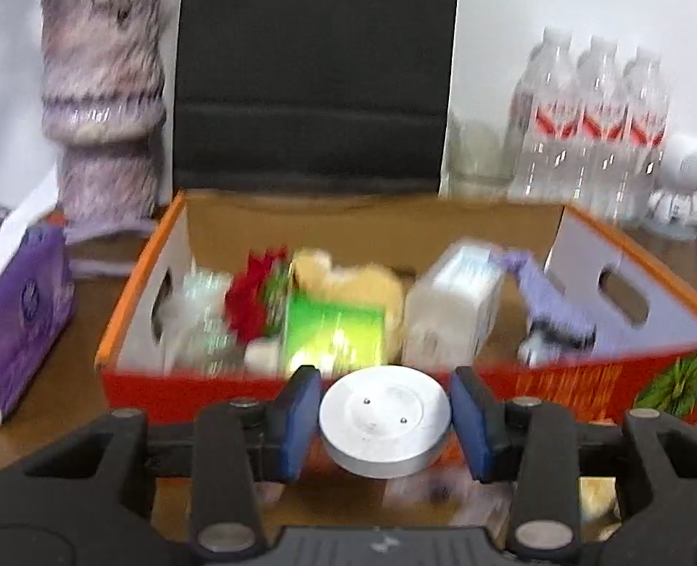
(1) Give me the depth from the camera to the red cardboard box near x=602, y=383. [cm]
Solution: 23.6cm
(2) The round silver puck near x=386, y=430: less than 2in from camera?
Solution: no
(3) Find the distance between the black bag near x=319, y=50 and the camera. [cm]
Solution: 44.5cm
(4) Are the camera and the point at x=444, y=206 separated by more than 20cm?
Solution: yes
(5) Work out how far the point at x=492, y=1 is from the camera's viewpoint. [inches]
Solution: 20.7in
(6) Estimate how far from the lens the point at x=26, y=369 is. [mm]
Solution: 282mm
